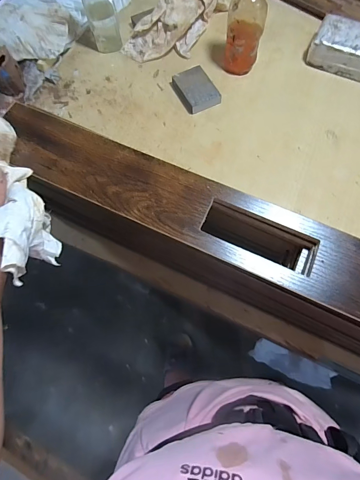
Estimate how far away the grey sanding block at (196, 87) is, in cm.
65.8
